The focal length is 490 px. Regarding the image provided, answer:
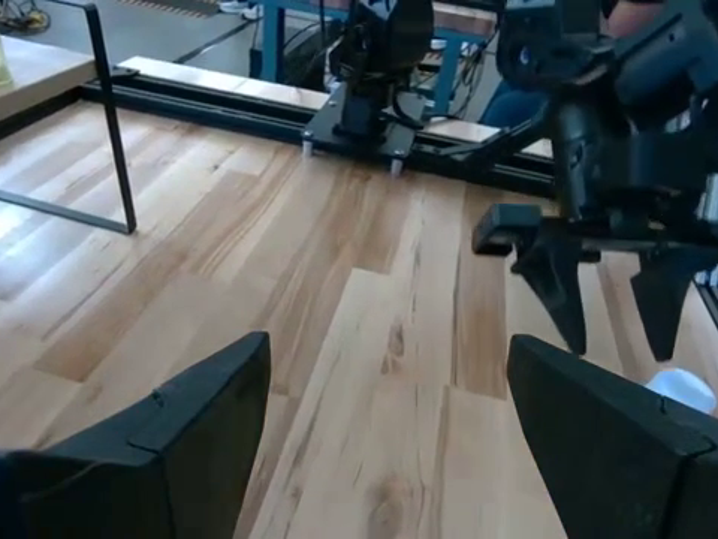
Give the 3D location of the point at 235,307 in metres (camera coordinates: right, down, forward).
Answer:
(-0.094, 0.029, 0.369)

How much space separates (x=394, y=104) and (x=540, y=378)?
0.525 m

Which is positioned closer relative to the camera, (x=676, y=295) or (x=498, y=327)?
(x=676, y=295)

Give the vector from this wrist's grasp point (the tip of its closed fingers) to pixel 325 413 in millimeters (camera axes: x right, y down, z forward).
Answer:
(-31, 71, 196)

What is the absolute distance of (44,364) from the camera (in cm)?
30.8

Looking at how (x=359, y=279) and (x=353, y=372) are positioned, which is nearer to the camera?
(x=353, y=372)

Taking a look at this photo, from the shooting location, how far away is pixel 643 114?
30.4 cm

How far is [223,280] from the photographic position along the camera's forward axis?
1.287ft

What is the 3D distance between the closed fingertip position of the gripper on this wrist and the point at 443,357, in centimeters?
25.6

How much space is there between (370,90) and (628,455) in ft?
1.756

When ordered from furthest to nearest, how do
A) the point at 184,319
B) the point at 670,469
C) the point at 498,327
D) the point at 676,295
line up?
the point at 498,327 > the point at 184,319 > the point at 676,295 > the point at 670,469

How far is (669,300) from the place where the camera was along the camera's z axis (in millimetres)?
304

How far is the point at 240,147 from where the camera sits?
1.898 feet

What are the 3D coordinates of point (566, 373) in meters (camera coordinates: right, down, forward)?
(0.036, 0.018, 0.085)

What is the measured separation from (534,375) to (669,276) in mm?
263

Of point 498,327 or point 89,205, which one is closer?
point 498,327

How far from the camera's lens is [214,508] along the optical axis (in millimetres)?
72

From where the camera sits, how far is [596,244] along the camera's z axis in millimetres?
303

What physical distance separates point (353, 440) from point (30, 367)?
211 millimetres

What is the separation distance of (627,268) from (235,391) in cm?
49.2

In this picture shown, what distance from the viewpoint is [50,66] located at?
31.2cm

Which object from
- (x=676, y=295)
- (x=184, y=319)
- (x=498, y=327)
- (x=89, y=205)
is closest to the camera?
(x=676, y=295)

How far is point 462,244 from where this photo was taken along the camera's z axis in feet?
1.556

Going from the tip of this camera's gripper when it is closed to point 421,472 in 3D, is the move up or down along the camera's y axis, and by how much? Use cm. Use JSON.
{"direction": "down", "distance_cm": 9.9}

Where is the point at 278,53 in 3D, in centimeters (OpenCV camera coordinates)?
(-27.5, -74.0, 165.8)

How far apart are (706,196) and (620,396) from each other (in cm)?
53.1

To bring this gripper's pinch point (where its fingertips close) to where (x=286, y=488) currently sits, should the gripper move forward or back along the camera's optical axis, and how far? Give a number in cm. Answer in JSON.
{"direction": "forward", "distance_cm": 15.6}
